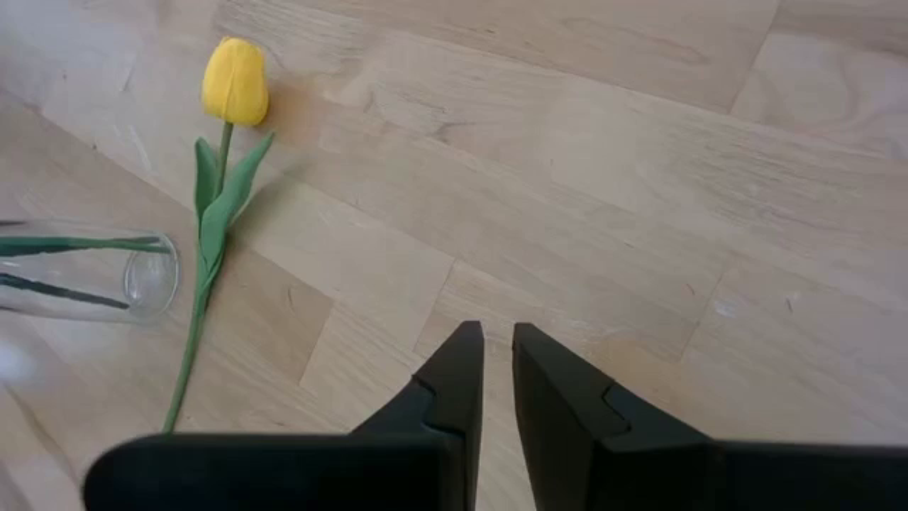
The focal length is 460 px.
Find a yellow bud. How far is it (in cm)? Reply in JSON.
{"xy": [234, 85], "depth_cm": 24.6}
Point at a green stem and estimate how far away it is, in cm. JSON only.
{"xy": [229, 125], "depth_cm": 26.9}
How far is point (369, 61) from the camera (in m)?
0.246
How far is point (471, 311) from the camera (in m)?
0.205
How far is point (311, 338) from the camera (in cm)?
23.8
